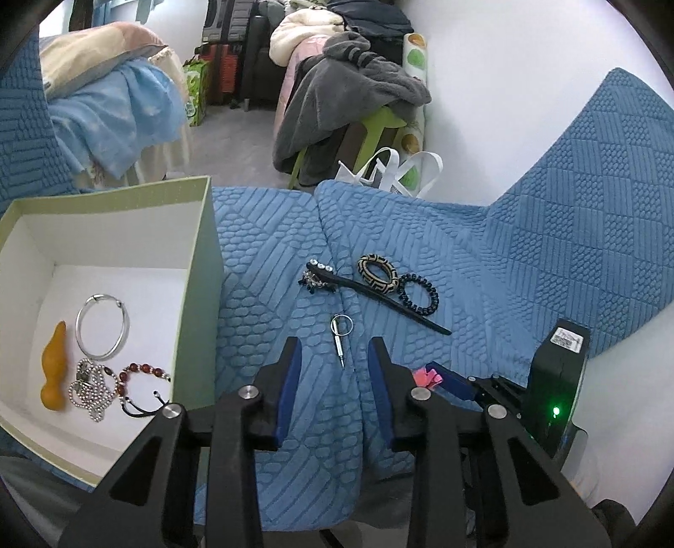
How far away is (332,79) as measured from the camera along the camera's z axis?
1.843ft

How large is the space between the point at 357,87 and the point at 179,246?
600mm

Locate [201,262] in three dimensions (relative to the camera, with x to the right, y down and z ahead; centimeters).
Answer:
(-7.3, -0.8, 13.0)

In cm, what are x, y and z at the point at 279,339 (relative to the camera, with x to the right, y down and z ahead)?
(-4.6, 5.2, 21.3)

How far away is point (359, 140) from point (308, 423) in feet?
2.458

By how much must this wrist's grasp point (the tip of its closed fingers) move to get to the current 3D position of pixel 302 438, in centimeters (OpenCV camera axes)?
(-2.4, 9.0, 4.2)

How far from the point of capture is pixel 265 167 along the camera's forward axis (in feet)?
3.249

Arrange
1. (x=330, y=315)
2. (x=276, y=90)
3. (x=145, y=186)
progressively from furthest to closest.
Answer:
(x=276, y=90)
(x=330, y=315)
(x=145, y=186)

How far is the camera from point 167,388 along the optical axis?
16.3 centimetres

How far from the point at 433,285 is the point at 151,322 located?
31.1 centimetres

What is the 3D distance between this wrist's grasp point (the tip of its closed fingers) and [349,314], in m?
0.112

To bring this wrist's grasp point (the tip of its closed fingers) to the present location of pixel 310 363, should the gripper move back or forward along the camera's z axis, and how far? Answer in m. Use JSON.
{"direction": "forward", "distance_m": 0.078}

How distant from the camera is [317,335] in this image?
8.79 inches

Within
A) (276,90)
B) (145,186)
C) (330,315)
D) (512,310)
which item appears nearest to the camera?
(145,186)

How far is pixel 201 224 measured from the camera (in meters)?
0.127

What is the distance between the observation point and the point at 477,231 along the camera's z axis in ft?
1.389

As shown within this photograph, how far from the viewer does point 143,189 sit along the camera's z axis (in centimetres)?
12.9

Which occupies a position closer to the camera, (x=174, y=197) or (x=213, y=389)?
(x=174, y=197)

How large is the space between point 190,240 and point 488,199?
0.666 metres

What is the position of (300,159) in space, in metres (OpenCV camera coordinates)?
(-0.114, -0.411, 0.828)

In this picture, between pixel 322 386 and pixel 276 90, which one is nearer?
pixel 322 386

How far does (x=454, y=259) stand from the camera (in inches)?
13.85

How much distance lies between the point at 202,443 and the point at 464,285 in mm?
349

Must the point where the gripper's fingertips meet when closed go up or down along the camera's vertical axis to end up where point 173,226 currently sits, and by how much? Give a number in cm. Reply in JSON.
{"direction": "up", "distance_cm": 7.3}

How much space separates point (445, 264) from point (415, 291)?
0.270ft

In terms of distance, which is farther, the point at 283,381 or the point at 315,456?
the point at 315,456

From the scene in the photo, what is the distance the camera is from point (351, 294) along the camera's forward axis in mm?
249
